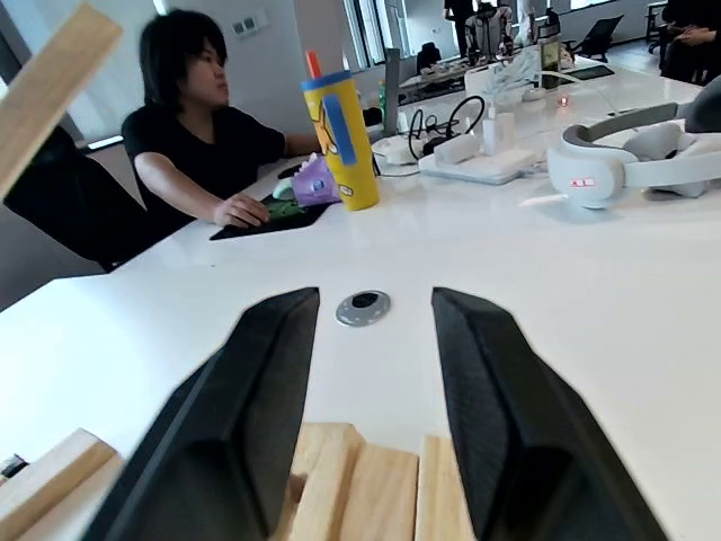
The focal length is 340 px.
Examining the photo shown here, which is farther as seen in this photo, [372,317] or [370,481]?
[372,317]

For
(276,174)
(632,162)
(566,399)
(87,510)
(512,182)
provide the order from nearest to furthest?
1. (566,399)
2. (87,510)
3. (632,162)
4. (512,182)
5. (276,174)

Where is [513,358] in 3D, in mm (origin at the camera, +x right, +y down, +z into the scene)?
(28, 13, 64)

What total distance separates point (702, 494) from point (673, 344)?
0.10 metres

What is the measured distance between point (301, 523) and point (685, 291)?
298 millimetres

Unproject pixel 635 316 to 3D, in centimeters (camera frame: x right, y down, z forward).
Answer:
(19.1, 2.1, 24.2)

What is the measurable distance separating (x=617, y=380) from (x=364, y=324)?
0.19 m

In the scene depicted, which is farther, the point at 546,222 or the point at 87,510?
the point at 546,222

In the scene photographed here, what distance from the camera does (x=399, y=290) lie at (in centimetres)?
35.3

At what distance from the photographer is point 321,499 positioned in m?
0.17

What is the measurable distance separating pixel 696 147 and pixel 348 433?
0.43 m

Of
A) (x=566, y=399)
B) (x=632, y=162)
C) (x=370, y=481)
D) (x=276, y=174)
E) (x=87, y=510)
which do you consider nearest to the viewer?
(x=566, y=399)

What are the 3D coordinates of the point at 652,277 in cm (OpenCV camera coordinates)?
(22.5, -0.7, 26.8)

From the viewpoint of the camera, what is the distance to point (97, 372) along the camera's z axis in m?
0.38

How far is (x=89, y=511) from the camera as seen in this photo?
0.23m

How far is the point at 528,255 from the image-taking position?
34.4 centimetres

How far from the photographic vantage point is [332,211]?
64.8cm

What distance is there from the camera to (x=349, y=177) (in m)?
0.58

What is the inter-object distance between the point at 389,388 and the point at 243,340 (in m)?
0.20

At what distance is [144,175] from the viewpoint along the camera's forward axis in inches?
33.04

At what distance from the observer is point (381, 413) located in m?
0.23

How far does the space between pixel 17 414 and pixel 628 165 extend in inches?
26.32

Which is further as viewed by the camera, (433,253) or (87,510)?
(433,253)
